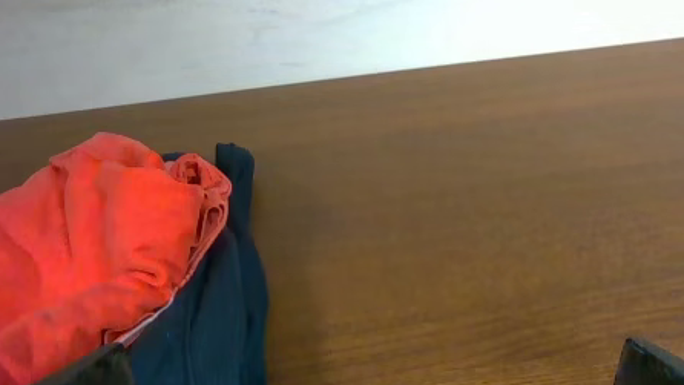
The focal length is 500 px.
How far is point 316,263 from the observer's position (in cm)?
35.2

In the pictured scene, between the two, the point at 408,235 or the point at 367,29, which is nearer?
the point at 408,235

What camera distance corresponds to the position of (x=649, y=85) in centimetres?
49.9

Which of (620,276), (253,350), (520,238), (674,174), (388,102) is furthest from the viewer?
(388,102)

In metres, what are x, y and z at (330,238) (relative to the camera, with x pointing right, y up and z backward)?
(-0.008, -0.034, -0.372)

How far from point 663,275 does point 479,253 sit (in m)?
0.115

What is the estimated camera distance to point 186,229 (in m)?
0.269

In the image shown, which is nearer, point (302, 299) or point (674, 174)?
point (302, 299)

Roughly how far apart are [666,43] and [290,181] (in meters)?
0.495

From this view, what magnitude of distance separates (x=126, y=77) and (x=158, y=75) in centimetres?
3.7

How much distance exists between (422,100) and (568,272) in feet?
0.901

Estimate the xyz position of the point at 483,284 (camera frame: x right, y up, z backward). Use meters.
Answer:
(0.091, -0.059, -0.314)

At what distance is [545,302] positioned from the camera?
0.294 m

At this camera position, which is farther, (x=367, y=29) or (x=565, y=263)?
(x=367, y=29)

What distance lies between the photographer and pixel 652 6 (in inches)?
22.48

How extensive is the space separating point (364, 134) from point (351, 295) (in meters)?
0.208

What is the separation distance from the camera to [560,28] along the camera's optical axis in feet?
1.919

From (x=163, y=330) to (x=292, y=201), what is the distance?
0.607ft

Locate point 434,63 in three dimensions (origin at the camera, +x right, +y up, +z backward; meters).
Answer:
(0.115, 0.159, -0.607)

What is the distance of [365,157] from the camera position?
1.494 feet

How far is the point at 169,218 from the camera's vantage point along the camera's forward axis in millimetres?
265

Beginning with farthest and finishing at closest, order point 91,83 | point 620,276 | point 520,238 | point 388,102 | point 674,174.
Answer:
1. point 91,83
2. point 388,102
3. point 674,174
4. point 520,238
5. point 620,276

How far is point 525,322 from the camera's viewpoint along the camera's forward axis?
28.5 centimetres
